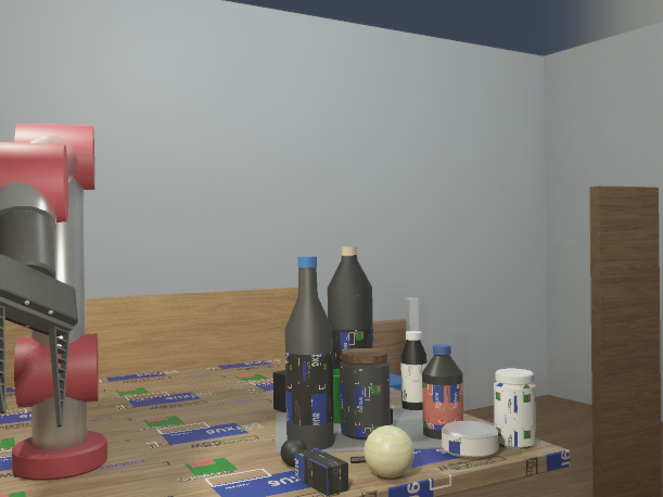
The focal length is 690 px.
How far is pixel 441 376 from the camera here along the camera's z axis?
1.12m

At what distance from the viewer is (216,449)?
109.1 cm

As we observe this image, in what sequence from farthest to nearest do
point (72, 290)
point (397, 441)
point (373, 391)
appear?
point (373, 391), point (397, 441), point (72, 290)

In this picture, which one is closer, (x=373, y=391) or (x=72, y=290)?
(x=72, y=290)

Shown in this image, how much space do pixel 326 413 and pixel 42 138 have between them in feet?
1.95

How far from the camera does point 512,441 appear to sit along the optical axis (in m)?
1.07

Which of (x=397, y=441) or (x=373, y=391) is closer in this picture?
(x=397, y=441)

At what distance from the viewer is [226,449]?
3.576ft

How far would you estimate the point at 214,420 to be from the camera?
126.4 cm

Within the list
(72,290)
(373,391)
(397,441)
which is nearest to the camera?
(72,290)

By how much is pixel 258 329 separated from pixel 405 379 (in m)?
0.63

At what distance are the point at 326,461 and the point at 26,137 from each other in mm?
641

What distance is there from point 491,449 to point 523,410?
0.282 ft

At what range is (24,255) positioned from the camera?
2.516ft

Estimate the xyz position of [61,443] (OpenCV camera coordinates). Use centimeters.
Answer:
(-39.0, 28.1, 98.7)

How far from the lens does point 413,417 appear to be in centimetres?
126.0

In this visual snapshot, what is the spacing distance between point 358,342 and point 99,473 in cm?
52.2

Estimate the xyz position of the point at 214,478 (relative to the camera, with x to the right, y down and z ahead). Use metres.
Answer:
(-0.164, 0.322, 0.963)

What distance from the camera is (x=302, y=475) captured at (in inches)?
37.08

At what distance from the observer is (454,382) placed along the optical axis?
112.3cm

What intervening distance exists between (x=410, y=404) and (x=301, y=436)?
31.0 centimetres

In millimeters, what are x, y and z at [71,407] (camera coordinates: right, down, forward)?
(-379, 231, 994)
